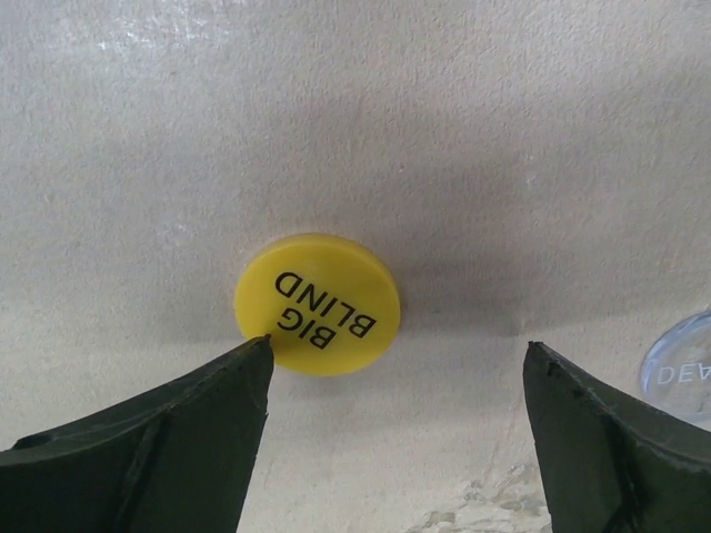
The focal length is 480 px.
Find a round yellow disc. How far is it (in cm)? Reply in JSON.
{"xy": [317, 297], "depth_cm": 14.2}
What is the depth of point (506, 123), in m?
0.12
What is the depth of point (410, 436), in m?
0.18
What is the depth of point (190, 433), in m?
0.09
